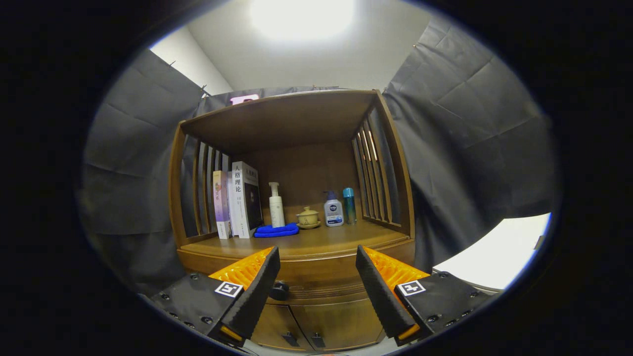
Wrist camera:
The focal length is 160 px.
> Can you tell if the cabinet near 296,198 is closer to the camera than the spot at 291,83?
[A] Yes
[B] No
A
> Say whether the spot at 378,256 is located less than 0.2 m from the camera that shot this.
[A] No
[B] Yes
B
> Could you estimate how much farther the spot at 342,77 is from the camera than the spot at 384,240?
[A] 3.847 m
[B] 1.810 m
B
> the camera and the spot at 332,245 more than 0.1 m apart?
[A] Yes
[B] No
A
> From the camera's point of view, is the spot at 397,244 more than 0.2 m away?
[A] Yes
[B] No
A
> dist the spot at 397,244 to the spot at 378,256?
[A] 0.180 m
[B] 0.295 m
A
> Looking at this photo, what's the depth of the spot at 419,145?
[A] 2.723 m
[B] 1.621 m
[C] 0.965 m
C
